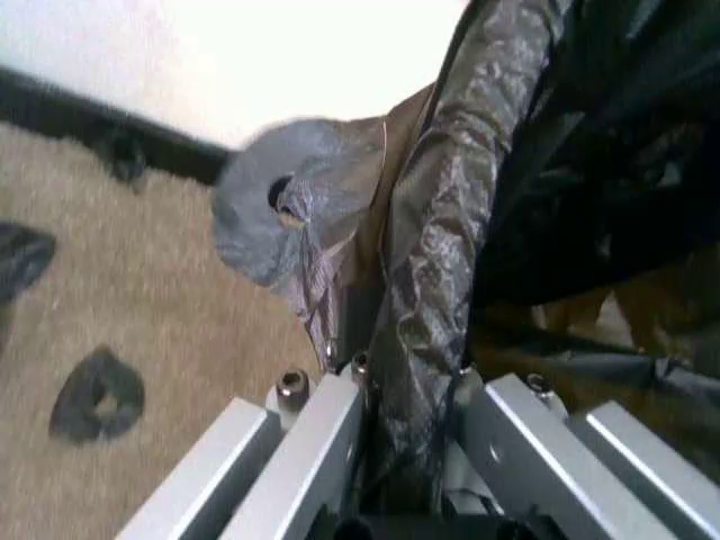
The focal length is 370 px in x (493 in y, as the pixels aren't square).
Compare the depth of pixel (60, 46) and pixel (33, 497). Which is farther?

pixel (60, 46)

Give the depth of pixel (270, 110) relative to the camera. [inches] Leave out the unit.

15.7

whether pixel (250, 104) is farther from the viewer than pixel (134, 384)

Yes.

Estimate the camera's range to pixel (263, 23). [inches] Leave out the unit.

13.2

